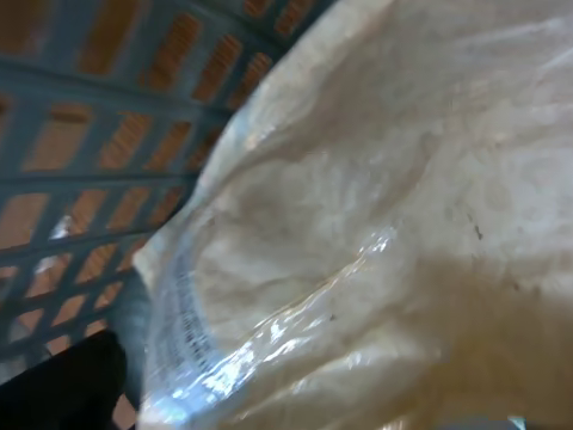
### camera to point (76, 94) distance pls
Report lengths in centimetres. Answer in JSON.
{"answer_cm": 11.1}

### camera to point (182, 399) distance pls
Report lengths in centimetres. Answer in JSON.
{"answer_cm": 12.5}

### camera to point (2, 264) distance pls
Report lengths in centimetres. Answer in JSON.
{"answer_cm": 14.1}

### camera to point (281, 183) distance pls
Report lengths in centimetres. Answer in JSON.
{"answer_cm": 12.0}

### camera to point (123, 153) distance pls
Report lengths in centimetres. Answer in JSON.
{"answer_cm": 14.3}

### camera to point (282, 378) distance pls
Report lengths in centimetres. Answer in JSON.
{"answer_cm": 10.5}

